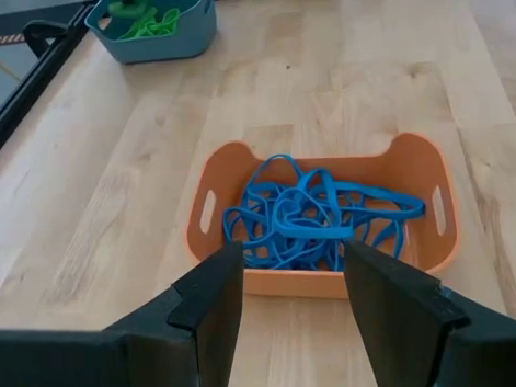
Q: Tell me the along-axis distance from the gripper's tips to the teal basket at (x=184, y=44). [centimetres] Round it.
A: About 37 centimetres.
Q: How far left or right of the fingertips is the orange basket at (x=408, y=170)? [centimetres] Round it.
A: Right by 9 centimetres.
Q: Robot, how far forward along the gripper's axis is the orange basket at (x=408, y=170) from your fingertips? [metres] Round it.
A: About 0.14 metres.
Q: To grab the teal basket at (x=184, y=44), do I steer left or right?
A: Left.
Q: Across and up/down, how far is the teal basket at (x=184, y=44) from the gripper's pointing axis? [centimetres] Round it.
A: Left by 10 centimetres, up by 9 centimetres.
